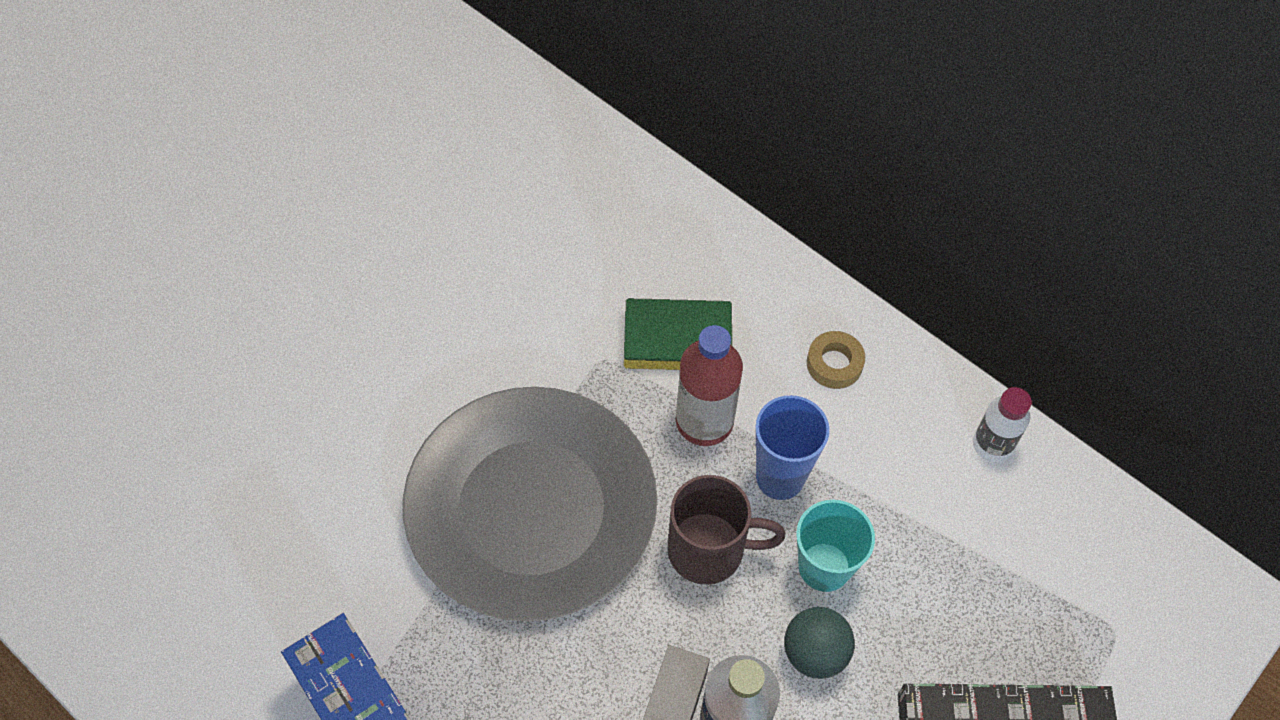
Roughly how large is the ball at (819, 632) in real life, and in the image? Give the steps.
Real span ~ 6.5 cm
Endpoints: (819, 607), (819, 678)
Apparent span = 678 - 607 = 71 px
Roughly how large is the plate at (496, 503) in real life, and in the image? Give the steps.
Real span ~ 25.2 cm
Endpoints: (403, 503), (656, 503)
Apparent span = 656 - 403 = 253 px
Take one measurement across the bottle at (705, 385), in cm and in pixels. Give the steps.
Real span ~ 5.8 cm
Endpoints: (679, 383), (739, 389)
Apparent span = sqrt((739 - 679)**2 + (389 - 383)**2) = 60 px
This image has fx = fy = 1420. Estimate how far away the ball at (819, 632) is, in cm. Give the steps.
Distance = focal length * real span / apparent span = 1420 * 6.5 / 71 = 130.0 cm
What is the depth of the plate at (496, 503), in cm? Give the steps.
Distance = focal length * real span / apparent span = 1420 * 25.2 / 253 = 141.4 cm
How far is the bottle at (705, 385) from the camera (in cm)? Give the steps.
Distance = focal length * real span / apparent span = 1420 * 5.8 / 60 = 137.3 cm
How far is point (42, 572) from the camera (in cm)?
139.6
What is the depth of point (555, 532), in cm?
142.0
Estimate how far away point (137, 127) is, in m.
1.666
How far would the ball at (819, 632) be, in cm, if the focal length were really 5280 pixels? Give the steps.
Distance = focal length * real span / apparent span = 5280 * 6.5 / 71 = 483.4 cm
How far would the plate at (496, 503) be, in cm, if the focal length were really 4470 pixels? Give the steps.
Distance = focal length * real span / apparent span = 4470 * 25.2 / 253 = 445.2 cm
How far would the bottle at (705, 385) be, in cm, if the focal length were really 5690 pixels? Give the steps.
Distance = focal length * real span / apparent span = 5690 * 5.8 / 60 = 550.0 cm
